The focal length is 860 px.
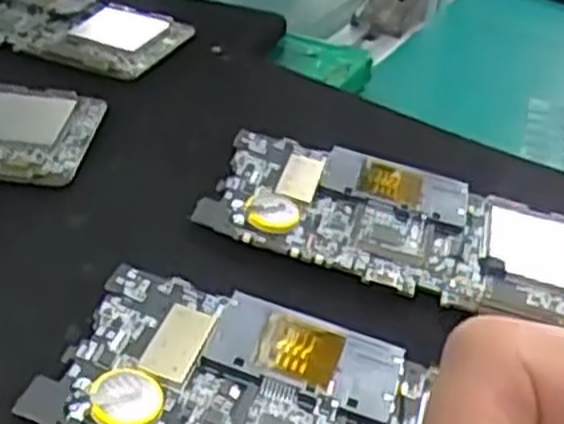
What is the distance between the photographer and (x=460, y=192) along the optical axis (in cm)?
34.9

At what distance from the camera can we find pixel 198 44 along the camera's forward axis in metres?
0.442

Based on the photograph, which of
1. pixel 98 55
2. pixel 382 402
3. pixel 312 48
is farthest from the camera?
pixel 312 48

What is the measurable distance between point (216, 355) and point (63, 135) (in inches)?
5.35

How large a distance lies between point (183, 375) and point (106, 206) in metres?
0.090

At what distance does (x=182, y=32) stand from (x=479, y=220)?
7.46 inches

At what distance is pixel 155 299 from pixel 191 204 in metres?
0.054

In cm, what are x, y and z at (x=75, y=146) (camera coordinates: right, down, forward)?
(-8.2, -2.6, 33.9)

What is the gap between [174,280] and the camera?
0.923ft

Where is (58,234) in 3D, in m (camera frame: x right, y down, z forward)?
(-0.079, 0.008, 0.300)

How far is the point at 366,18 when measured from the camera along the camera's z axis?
54.2 centimetres

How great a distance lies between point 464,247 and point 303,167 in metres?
0.068

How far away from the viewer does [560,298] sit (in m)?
0.312

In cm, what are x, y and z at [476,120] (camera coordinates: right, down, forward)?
(10.8, -5.1, 48.6)

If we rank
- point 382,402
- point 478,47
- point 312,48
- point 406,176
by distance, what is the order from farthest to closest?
1. point 478,47
2. point 312,48
3. point 406,176
4. point 382,402

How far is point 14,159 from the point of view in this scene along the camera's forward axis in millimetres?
324

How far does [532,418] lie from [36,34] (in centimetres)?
34.2

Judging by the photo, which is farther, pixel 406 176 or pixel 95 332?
pixel 406 176

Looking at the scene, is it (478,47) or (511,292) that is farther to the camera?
(478,47)

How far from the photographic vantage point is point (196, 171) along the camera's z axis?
0.336 metres

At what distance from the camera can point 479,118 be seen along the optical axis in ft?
1.596

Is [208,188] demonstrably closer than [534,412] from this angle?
No

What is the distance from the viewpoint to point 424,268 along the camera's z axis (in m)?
0.310
